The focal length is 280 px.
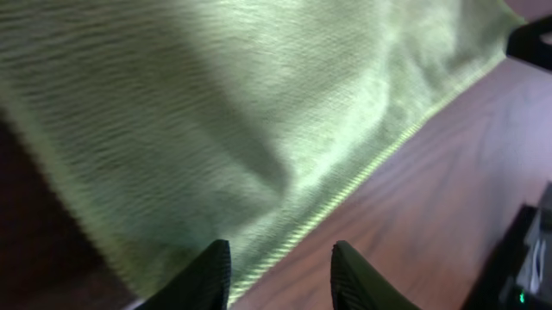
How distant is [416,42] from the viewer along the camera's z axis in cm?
16.4

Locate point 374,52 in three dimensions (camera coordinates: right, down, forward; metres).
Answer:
(0.048, -0.051, 0.139)

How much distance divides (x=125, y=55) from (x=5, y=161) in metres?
0.037

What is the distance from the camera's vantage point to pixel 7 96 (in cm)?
6.1

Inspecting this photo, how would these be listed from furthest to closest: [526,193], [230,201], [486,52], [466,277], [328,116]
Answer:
[526,193] → [466,277] → [486,52] → [328,116] → [230,201]

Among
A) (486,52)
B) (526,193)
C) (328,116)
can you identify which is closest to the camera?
(328,116)

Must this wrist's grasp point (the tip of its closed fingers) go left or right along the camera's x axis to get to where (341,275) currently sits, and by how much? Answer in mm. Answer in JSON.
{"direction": "right", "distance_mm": 19}

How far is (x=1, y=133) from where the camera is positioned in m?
0.062

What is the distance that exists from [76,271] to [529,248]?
495 millimetres

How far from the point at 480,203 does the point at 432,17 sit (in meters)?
0.227

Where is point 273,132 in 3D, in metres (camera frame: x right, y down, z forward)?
(-0.001, -0.009, 0.103)

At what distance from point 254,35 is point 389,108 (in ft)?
0.301

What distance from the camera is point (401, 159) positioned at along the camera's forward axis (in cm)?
17.9

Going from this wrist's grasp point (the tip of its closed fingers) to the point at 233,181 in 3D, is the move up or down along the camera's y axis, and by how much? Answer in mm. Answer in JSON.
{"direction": "up", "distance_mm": 25}

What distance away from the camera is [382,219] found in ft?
0.571

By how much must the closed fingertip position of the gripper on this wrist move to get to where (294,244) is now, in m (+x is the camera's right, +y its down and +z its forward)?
(0.008, 0.004, 0.024)

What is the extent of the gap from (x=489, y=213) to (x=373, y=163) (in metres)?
0.273

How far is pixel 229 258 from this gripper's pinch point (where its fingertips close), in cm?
1.6

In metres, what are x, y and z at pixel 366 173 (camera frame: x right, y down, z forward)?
(0.047, 0.010, 0.148)

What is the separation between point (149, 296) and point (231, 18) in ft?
0.297

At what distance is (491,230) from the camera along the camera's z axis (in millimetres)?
343

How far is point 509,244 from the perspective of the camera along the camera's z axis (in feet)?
1.280

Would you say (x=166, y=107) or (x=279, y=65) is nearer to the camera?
(x=166, y=107)

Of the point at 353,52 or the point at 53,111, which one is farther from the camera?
the point at 353,52

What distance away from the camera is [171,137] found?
8.3 centimetres

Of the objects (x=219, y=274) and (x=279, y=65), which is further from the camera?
(x=279, y=65)

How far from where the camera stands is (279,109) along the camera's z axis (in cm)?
10.4
